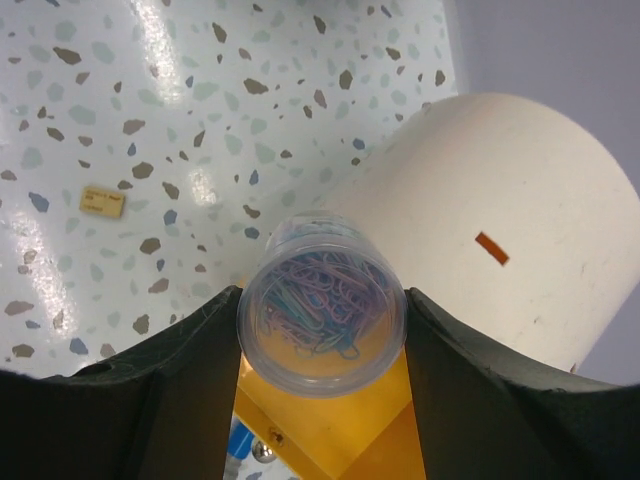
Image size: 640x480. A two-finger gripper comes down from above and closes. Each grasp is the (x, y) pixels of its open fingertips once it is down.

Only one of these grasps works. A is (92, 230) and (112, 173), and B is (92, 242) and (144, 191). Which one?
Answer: A

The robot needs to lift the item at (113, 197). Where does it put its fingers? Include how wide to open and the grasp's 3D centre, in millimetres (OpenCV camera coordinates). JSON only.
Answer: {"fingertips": [[99, 225], [109, 179]], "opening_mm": 43, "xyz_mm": [-203, -40, 355]}

